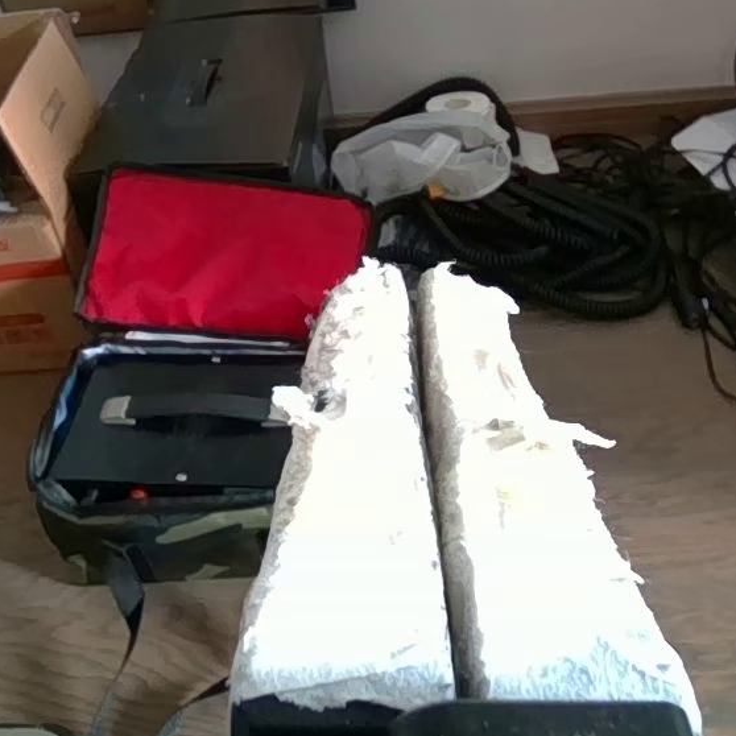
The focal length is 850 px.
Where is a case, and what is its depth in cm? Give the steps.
Pixel: (219, 249)
Opposite edges: (139, 575), (244, 180)
Apparent size = √((244 - 139)² + (575 - 180)²) = 409 px
Actual size ≈ 41.7 cm
Depth = focal length × actual size / apparent size = 850 × 41.7 / 409 = 86.7 cm
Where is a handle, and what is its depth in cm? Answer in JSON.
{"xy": [137, 408], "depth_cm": 81.3}
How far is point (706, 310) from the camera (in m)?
1.015
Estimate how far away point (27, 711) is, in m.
0.771
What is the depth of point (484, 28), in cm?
122.0
